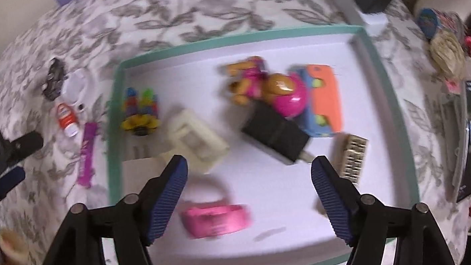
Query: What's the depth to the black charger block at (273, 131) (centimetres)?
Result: 15.3 cm
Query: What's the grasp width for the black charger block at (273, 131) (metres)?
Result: 0.027 m
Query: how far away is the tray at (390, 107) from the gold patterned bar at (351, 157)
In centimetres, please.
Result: 7.4 cm
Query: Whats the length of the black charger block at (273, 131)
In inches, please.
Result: 2.0 in
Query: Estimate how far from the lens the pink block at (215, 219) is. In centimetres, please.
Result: 15.1 cm
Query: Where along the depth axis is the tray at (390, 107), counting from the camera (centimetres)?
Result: 18.0 cm
